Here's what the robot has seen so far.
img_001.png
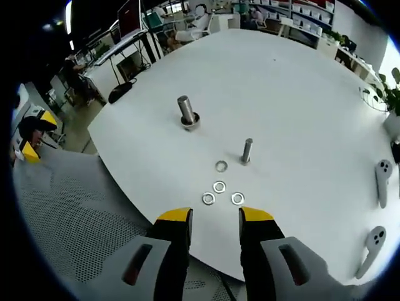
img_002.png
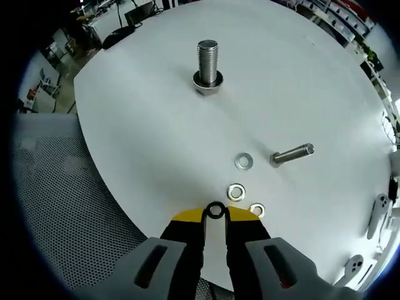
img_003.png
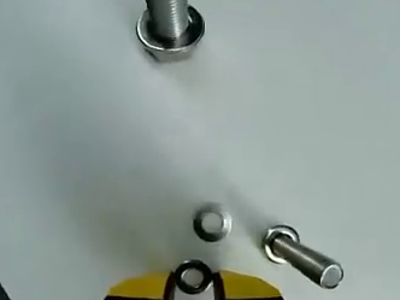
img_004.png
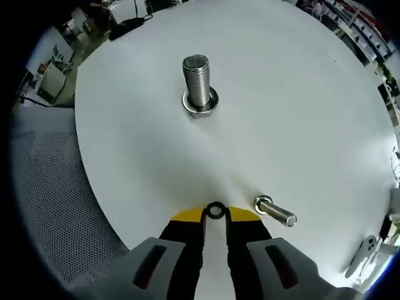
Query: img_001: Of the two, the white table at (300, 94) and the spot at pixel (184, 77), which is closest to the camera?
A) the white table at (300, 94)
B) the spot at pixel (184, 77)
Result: A
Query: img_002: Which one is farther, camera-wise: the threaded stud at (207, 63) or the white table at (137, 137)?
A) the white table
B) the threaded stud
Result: A
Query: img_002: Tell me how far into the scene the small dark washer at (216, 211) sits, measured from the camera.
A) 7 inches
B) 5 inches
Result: B
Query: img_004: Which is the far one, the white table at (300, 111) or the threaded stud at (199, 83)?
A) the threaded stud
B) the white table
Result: B
